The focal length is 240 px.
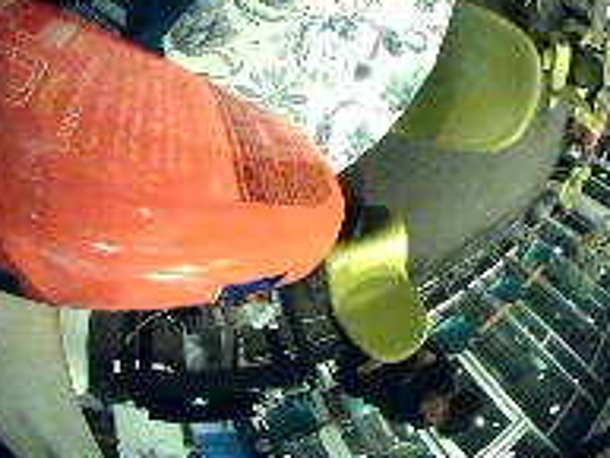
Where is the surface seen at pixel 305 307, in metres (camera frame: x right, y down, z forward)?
(-0.003, 0.686, 2.102)

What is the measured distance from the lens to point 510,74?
15.84 inches

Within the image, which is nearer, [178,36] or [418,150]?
[178,36]

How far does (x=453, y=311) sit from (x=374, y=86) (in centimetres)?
301.3

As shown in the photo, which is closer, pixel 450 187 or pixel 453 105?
pixel 453 105

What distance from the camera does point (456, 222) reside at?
93.95 inches

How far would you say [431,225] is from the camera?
2.227 m

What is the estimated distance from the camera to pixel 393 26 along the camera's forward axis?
264mm

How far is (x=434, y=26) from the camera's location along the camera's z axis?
277 millimetres

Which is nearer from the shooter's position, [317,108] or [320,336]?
[317,108]

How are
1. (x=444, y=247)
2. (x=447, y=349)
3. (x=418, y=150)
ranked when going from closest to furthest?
1. (x=418, y=150)
2. (x=447, y=349)
3. (x=444, y=247)

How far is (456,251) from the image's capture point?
2761 millimetres

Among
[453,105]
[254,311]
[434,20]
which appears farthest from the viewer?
[254,311]

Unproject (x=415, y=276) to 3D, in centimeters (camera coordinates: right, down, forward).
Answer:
(128.2, 62.2, 274.6)

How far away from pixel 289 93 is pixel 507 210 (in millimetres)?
3715

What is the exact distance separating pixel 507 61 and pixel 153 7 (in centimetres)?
78.2

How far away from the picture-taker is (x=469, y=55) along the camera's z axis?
1.502ft

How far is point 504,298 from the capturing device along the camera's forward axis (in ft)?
8.075

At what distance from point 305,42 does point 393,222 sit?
1.223 meters

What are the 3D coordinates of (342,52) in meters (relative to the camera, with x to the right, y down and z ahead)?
(0.055, -0.251, 0.275)

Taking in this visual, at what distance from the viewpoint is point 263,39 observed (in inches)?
9.29

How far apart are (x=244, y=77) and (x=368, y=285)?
1436 mm

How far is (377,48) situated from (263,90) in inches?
7.66
